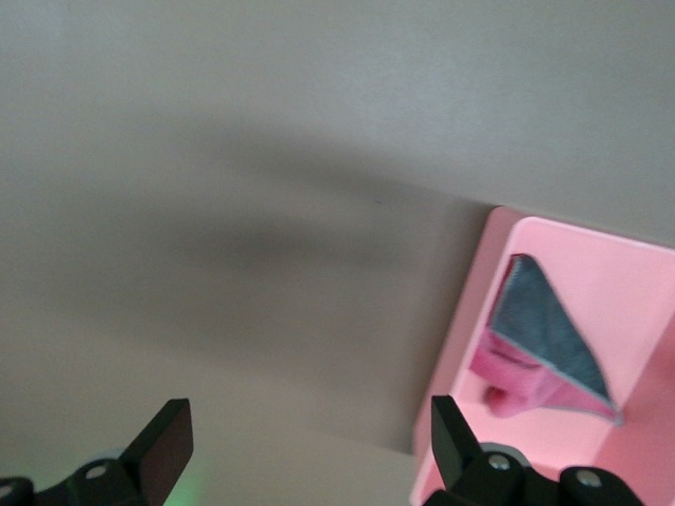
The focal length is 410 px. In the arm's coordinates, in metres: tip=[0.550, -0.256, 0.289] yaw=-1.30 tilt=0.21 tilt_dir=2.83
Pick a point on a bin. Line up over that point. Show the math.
Bin: at (633, 306)
Going straight down, the gripper lands at: (358, 232)
Error right in the picture ≈ 0.303 m
Error up in the picture ≈ -0.082 m
Picture right, in the arm's axes = (cos(yaw), sin(yaw)) = (cos(-1.30), sin(-1.30)) = (0.267, -0.964)
Picture up, in the arm's axes = (-sin(yaw), cos(yaw)) = (0.964, 0.267)
Move = error right * picture right + error up * picture up = 0.303 * (0.267, -0.964) + (-0.082) * (0.964, 0.267) = (0.002, -0.314) m
Goal = tip + move = (0.550, -0.256) + (0.002, -0.314) = (0.552, -0.570) m
Length of the move = sqrt(0.002^2 + (-0.314)^2) = 0.314 m
Lined up to begin with (within 0.02 m)? 0.314 >= 0.02, so no
